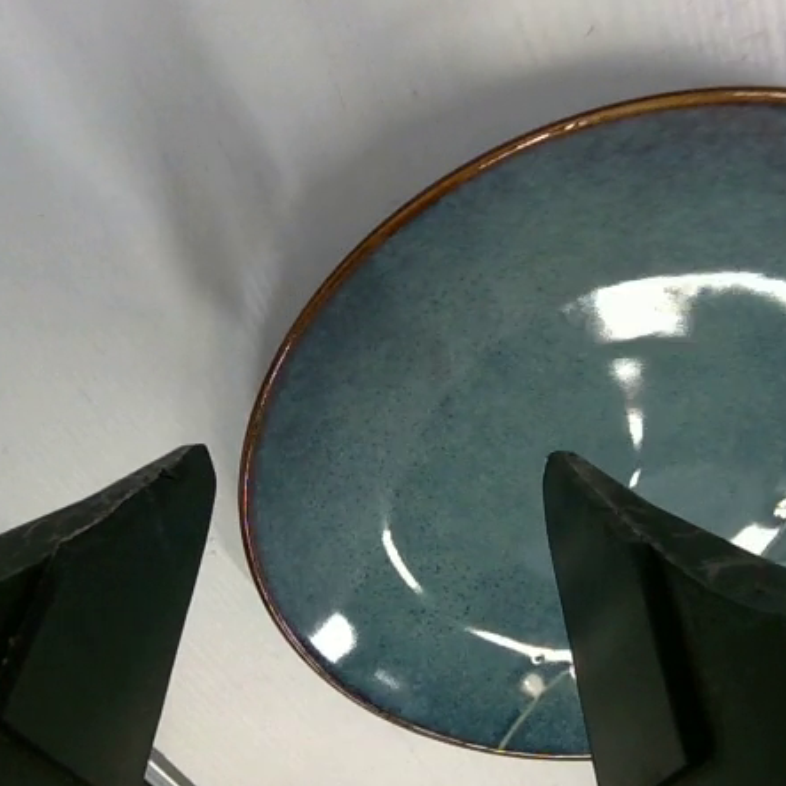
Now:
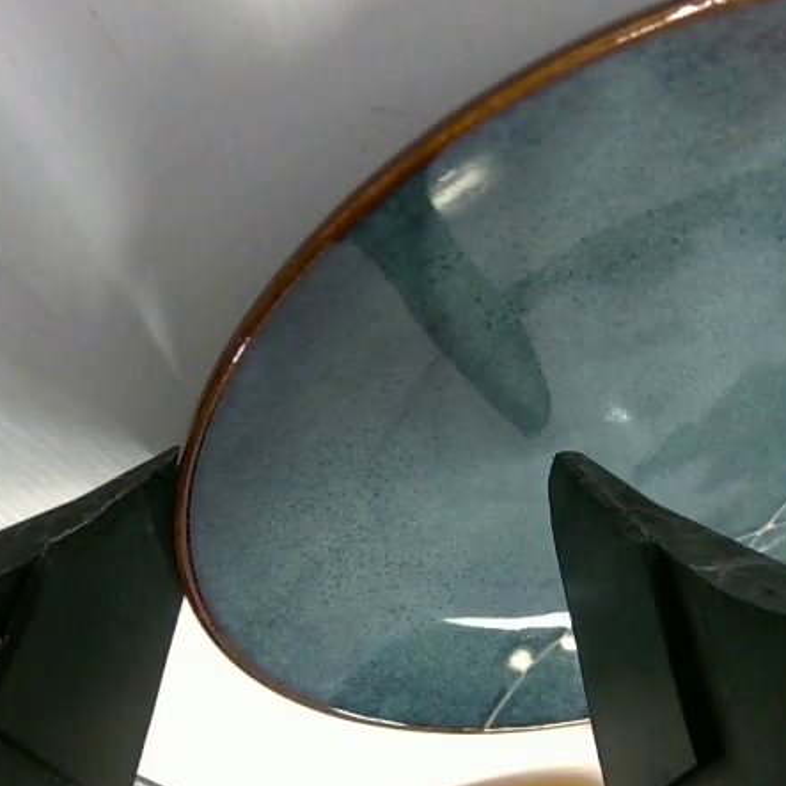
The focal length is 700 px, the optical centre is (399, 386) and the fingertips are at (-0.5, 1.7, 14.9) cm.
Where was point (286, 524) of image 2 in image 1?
[324, 507]
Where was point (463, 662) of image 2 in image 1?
[479, 677]
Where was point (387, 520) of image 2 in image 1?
[408, 521]
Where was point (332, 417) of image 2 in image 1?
[359, 417]
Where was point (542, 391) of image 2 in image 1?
[526, 414]
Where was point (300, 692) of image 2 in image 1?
[334, 674]
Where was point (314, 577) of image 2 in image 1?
[347, 564]
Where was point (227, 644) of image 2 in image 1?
[274, 609]
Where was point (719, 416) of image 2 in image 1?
[683, 449]
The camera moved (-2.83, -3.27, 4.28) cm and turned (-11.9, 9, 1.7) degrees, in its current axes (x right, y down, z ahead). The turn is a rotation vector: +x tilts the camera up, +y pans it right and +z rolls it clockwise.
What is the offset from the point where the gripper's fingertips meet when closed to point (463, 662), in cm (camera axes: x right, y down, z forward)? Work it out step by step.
Same point in image 1: (479, 677)
Lens distortion: small
Corrected for the turn = (479, 677) rotated by (11.9, -9, -1.7) degrees = (373, 516)
Shift in y = 516 - 662 = -146 px
Pixels from centre = 516 - 386 = 130 px
Depth = (focal length · move down - pixels from centre · move ahead) / shift = (700 · (-3.27) - 130 · 4.28) / (-146) = (-2289 - 556.4) / (-146) = -2845.4 / (-146) = 19.5 cm
Right of the camera = (x - centre x) · depth / focal length = (463 - 399) · 19.5 / 700 = 1.8 cm
Down from the camera = (y - centre y) · depth / focal length = (662 - 386) · 19.5 / 700 = 7.7 cm
Offset = (right, down, depth) - fingertips = (1.8, 7.7, 19.5) - (-0.5, 1.7, 14.9) = (2.3, 6.0, 4.6) cm
Between the fingers? no
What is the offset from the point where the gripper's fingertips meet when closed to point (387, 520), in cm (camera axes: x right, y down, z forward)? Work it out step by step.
Same point in image 1: (408, 521)
Lens distortion: small
Corrected for the turn = (408, 521) rotated by (11.9, -9, -1.7) degrees = (300, 376)
Shift in y = 376 - 520 = -144 px
Pixels from centre = 376 - 386 = -10 px
Depth = (focal length · move down - pixels from centre · move ahead) / shift = (700 · (-3.27) - (-10) · 4.28) / (-144) = (-2289 - (-42.8)) / (-144) = -2246.2 / (-144) = 15.6 cm
Right of the camera = (x - centre x) · depth / focal length = (387 - 399) · 15.6 / 700 = -0.3 cm
Down from the camera = (y - centre y) · depth / focal length = (520 - 386) · 15.6 / 700 = 3.0 cm
Offset = (right, down, depth) - fingertips = (-0.3, 3.0, 15.6) - (-0.5, 1.7, 14.9) = (0.2, 1.3, 0.7) cm
Between the fingers? maybe
